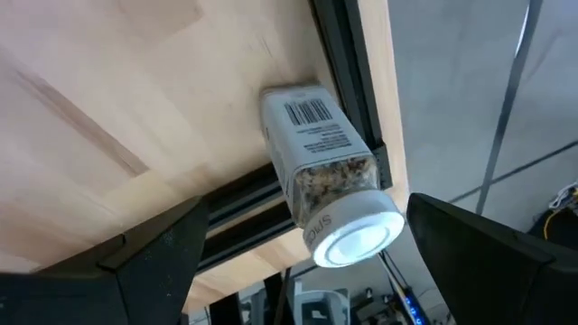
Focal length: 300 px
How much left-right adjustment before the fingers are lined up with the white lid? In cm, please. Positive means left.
-1.9

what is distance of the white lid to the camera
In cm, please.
12.9

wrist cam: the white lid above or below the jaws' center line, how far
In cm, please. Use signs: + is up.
-1.6

